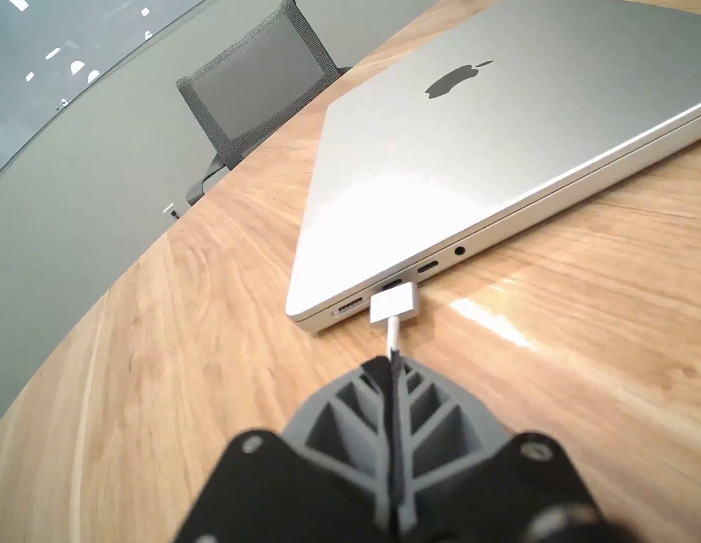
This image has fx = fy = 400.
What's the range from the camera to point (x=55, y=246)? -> Maybe 194.4 cm.
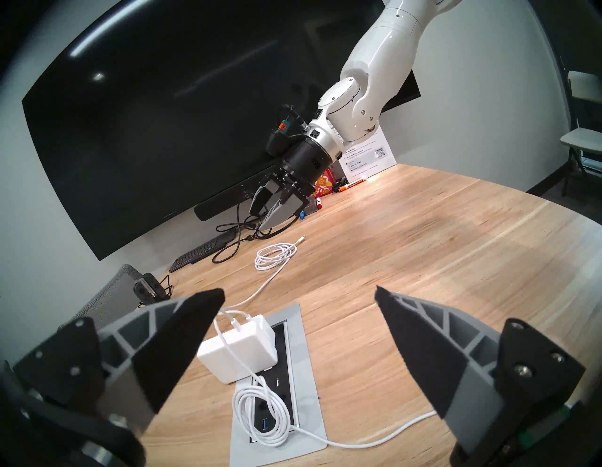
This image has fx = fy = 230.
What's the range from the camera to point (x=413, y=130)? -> Maybe 108.5 cm.
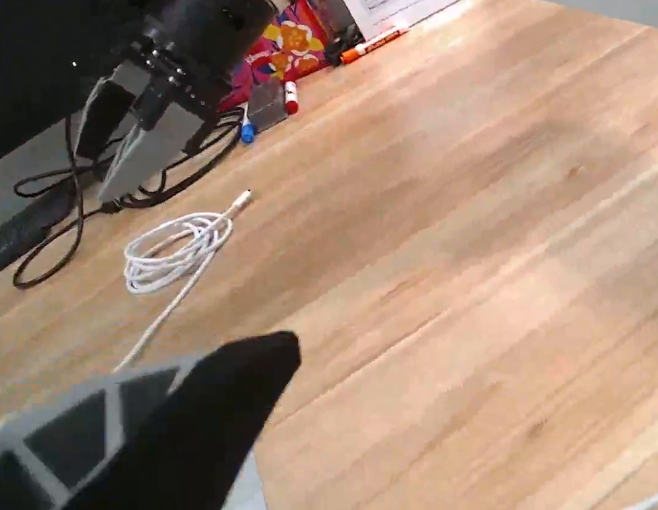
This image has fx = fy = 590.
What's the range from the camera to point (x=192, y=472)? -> Maybe 9.0 cm.
